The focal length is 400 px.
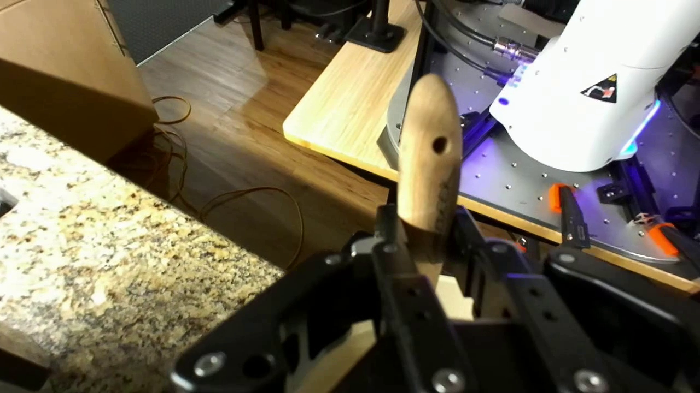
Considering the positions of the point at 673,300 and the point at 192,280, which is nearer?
the point at 673,300

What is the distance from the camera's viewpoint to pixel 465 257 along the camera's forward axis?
0.456ft

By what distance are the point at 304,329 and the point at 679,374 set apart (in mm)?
86

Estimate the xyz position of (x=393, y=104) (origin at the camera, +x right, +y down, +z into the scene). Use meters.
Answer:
(0.060, -0.136, 0.585)

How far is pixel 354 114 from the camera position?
580 mm

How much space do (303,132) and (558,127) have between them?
320 millimetres

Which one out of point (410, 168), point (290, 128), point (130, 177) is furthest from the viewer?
point (130, 177)

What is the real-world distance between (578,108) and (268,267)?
0.391 m

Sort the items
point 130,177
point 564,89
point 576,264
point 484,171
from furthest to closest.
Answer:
point 130,177 > point 484,171 > point 564,89 > point 576,264

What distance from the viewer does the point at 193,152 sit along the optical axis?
5.471ft

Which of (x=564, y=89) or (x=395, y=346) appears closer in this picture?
(x=395, y=346)

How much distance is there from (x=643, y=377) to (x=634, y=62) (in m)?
0.410

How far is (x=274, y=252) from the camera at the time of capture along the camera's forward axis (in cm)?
142.3

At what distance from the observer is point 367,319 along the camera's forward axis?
0.126m

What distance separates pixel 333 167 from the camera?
5.453 feet

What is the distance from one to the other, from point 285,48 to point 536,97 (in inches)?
72.56

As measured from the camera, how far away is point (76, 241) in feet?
1.567

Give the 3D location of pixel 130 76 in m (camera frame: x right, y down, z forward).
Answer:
(-0.782, -0.428, 1.414)

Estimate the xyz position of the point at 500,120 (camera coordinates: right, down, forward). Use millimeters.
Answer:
(197, -103, 535)

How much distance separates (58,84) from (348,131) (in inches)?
43.95

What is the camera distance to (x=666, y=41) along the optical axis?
37.0 cm

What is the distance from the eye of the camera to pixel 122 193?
52.1 centimetres

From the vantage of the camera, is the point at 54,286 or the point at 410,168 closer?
the point at 410,168
